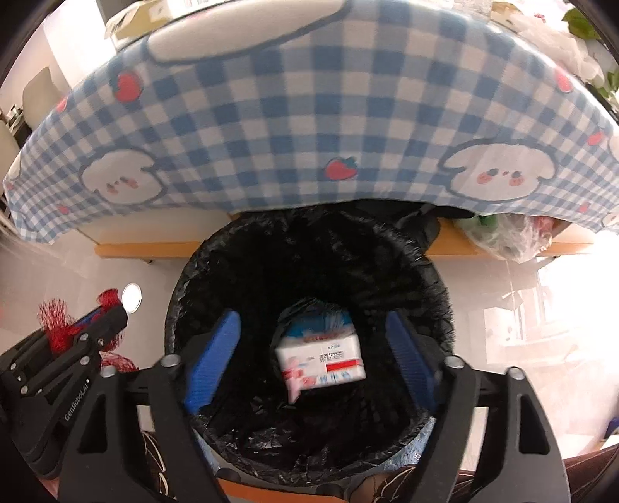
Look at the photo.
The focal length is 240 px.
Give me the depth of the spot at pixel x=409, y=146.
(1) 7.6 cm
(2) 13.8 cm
(2) 13.8 cm

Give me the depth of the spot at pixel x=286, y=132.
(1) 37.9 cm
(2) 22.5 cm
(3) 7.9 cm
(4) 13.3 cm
(4) 13.3 cm

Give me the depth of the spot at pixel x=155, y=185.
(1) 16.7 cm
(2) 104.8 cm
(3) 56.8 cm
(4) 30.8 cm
(1) 16.7 cm

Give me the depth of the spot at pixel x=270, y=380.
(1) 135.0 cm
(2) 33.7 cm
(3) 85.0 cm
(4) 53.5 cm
(2) 33.7 cm

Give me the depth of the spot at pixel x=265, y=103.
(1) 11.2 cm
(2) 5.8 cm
(1) 11.2 cm

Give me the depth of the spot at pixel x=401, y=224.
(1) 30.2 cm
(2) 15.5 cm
(1) 30.2 cm

